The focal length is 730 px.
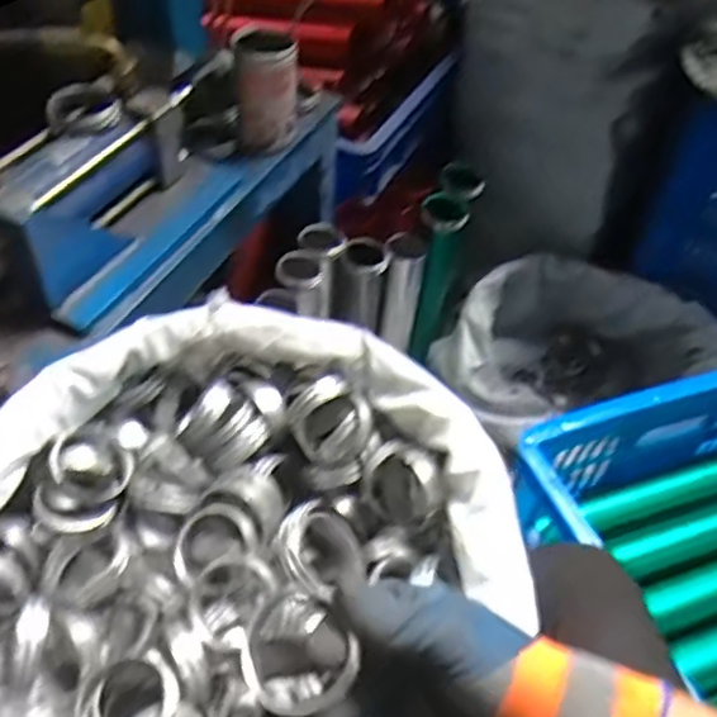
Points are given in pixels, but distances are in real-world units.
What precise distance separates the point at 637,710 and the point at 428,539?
0.678 ft

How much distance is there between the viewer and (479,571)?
1.511 ft

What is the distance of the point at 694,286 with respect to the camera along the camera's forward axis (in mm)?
1248

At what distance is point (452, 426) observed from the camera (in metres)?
0.521

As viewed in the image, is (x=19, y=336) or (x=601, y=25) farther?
(x=601, y=25)

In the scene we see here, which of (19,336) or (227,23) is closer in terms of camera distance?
(19,336)

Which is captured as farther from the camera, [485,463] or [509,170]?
[509,170]

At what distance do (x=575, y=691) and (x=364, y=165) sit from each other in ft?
2.556

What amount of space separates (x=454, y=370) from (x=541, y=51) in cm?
50.4

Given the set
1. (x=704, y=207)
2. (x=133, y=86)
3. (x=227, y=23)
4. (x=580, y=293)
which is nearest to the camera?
(x=133, y=86)

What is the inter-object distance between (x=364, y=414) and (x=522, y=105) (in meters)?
0.806

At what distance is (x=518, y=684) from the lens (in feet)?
1.135

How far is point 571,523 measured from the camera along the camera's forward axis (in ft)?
2.193

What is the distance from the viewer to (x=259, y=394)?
56.2 cm

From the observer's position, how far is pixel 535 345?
1.276 meters

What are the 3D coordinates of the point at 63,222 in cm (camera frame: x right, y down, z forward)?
(-24.1, -11.1, 59.4)

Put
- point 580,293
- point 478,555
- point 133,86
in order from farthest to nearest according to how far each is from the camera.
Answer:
1. point 580,293
2. point 133,86
3. point 478,555

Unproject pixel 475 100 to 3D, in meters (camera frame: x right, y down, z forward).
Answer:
(0.191, -0.421, 1.188)

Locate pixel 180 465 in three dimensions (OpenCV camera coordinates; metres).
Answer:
(-0.128, 0.077, 0.523)

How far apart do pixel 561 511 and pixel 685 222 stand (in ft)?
2.240

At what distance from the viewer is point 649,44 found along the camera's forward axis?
103.0cm

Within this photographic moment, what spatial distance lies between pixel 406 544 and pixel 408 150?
0.820m

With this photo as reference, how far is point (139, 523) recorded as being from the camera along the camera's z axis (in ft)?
1.822
